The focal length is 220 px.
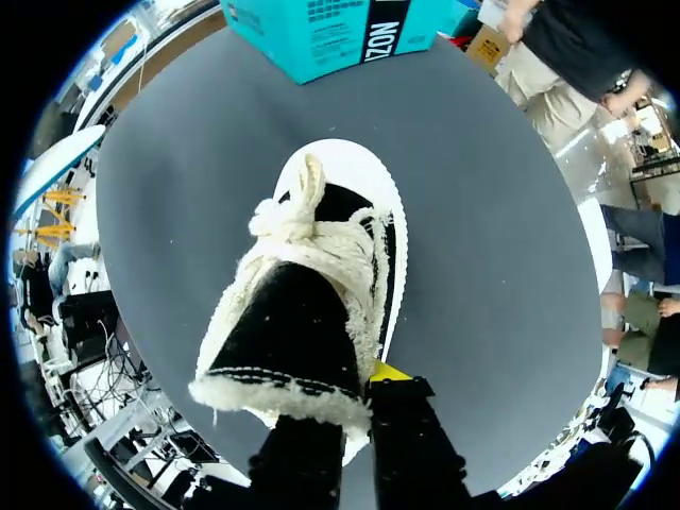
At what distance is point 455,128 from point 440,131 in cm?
2.5

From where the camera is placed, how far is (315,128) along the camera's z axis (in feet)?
0.661

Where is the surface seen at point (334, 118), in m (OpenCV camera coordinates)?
(-0.022, -0.165, 0.203)

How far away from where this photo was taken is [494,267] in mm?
218

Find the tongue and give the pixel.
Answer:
(288, 319)

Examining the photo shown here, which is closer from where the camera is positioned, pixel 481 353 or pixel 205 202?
pixel 205 202

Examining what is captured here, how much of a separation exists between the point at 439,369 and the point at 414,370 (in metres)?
0.029

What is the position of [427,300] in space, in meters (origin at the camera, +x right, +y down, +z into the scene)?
(0.073, 0.030, 0.213)

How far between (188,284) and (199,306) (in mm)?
28

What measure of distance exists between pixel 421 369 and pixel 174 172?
0.371 metres

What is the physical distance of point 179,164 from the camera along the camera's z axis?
19.0cm

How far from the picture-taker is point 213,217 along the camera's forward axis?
0.645 feet

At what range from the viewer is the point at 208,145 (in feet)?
0.632

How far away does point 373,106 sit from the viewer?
0.673 feet

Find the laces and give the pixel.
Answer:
[302, 227]

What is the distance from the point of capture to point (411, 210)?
0.690 ft

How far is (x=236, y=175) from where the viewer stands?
0.197 metres
